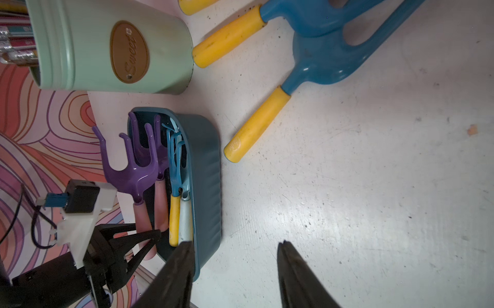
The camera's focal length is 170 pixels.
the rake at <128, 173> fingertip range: 26 centimetres
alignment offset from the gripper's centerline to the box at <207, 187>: 4 centimetres to the left and 5 centimetres down
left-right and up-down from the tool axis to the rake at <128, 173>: 18 centimetres to the left and 7 centimetres down
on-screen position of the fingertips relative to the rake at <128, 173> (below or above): below
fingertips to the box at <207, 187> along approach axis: 13 centimetres
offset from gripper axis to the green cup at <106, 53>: 13 centimetres to the left and 9 centimetres up
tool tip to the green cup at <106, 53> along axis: 13 centimetres
